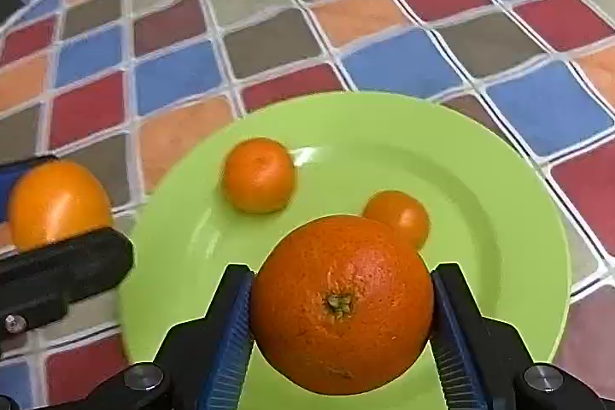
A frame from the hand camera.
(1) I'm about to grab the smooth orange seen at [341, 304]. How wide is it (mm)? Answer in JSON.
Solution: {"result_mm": 39}
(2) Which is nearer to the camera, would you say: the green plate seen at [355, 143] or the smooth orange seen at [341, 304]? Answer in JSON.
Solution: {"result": "smooth orange"}
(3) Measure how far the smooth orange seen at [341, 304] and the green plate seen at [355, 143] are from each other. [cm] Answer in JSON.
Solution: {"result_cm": 20.3}
